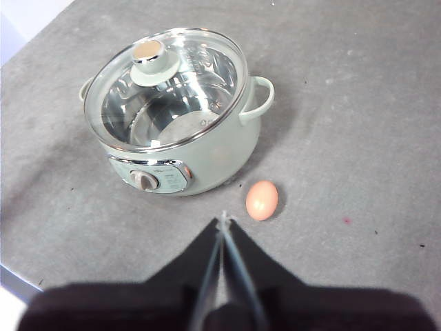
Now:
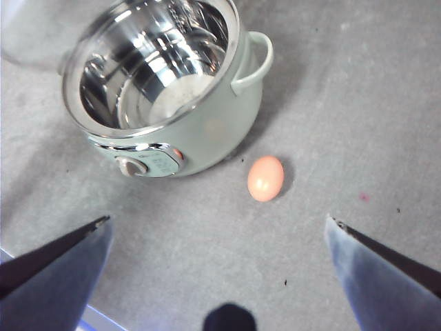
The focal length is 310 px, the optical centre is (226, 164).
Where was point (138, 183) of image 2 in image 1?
[142, 201]
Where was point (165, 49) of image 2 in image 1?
[179, 86]
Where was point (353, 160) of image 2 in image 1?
[337, 189]
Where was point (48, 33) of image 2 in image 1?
[63, 67]
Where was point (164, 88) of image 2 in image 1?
[173, 120]
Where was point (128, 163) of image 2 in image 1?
[143, 177]
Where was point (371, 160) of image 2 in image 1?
[352, 189]
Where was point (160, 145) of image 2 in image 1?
[174, 162]
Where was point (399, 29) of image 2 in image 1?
[373, 87]
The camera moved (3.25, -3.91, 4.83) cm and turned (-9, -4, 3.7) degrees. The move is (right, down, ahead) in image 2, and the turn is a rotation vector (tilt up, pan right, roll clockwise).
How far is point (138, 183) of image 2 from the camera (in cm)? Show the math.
Same point in image 1: (142, 201)
Lens distortion: small
Without the rotation = (142, 201) rotated by (9, 4, -3.7) degrees = (166, 156)
Parallax in x = 166 - 138 = 28 px
Pixels from centre = 166 - 226 = -60 px
Depth = (focal length * move right - pixels from centre * move ahead) / parallax = (310 * 3.25 - (-60) * 4.83) / 28 = (1007.5 - (-289.8)) / 28 = 1297.3 / 28 = 46.3 cm
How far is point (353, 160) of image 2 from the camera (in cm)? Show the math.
Same point in image 1: (337, 189)
Lens distortion: small
Without the rotation = (337, 189) rotated by (9, 4, -3.7) degrees = (362, 132)
Parallax in y = 132 - 160 = -28 px
Pixels from centre = 132 - 164 = -32 px
Depth = (focal length * move down - pixels from centre * move ahead) / parallax = (310 * (-3.91) - (-32) * 4.83) / (-28) = (-1212.1 - (-154.56)) / (-28) = -1057.54 / (-28) = 37.8 cm
